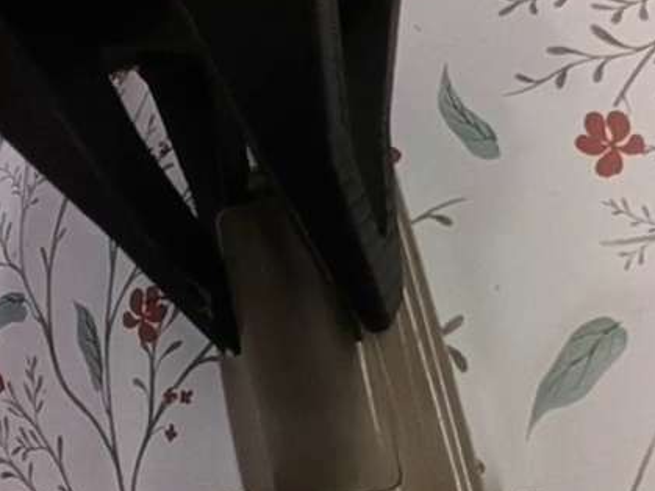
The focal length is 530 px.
| nearer item, the spot at [350, 22] vs the spot at [14, 307] | The spot at [350, 22] |
| nearer item, the spot at [404, 377] vs the spot at [274, 164] | The spot at [274, 164] |
| nearer item, the spot at [444, 86] vs the spot at [641, 254] | The spot at [641, 254] |
| the spot at [196, 438] depth estimate | 12.6 centimetres |
| 3D dist the spot at [404, 377] to the spot at [444, 86] | 8.3 centimetres |
